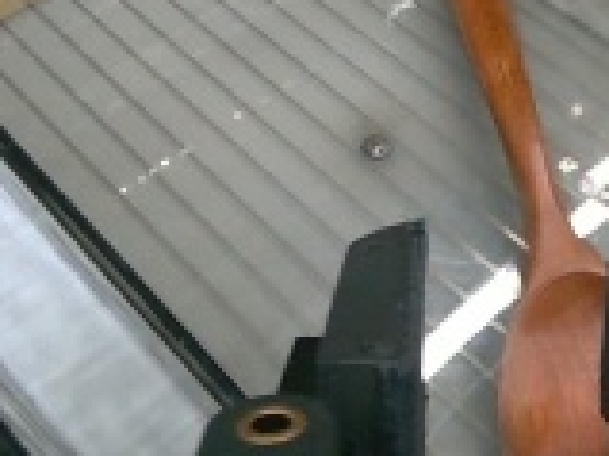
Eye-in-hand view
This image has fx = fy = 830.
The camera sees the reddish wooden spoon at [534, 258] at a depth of 18.6 centimeters.
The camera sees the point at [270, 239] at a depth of 20.9 centimeters.
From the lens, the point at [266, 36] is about 24.6 centimeters away.
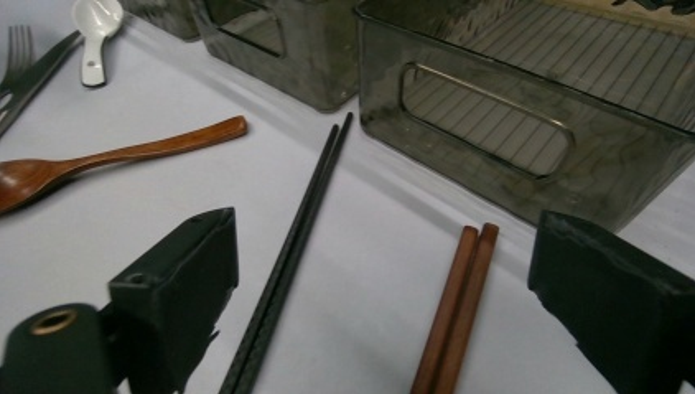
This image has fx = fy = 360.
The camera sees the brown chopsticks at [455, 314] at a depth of 15.4 centimeters.
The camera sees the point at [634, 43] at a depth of 28.0 centimeters.
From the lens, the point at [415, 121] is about 19.1 centimeters away.
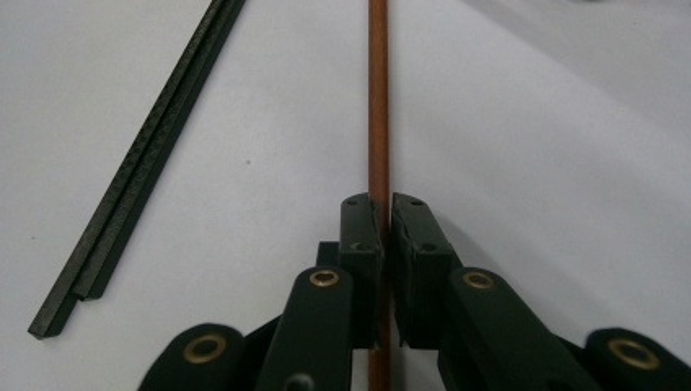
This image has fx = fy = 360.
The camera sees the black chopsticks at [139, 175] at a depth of 12.2 centimeters.
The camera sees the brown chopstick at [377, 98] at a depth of 12.4 centimeters.
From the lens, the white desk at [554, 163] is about 11.2 centimeters away.
